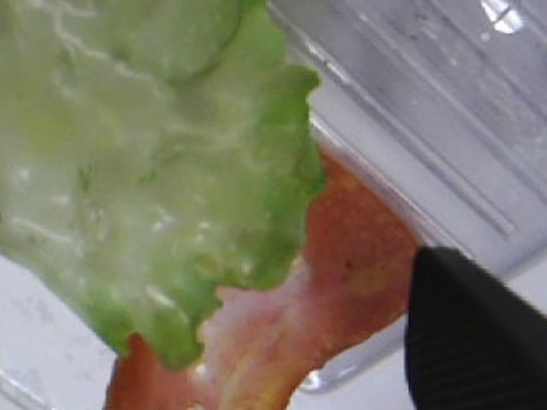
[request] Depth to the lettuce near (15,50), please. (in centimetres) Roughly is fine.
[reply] Approx. 12 cm.
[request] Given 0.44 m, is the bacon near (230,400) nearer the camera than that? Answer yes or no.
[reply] Yes.
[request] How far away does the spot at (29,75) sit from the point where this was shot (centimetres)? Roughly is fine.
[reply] Approx. 12 cm.
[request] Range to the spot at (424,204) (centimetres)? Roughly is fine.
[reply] Approx. 18 cm.
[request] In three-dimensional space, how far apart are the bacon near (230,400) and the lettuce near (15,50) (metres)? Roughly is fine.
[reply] Approx. 0.09 m.
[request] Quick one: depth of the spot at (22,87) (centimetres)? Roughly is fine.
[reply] Approx. 12 cm.
